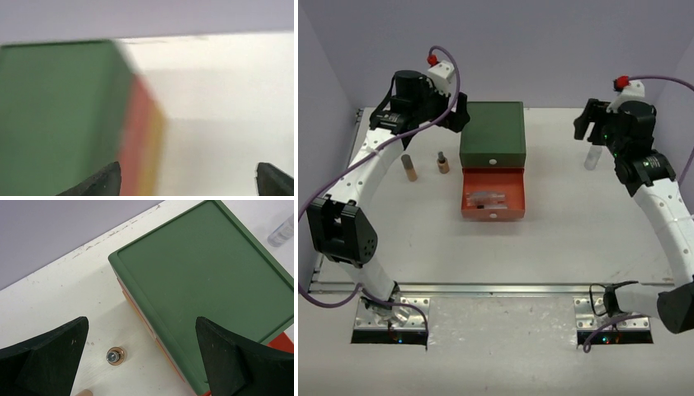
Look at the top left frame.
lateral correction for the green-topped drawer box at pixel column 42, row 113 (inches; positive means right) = -6.3
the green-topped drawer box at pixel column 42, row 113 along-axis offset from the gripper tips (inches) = 5.8
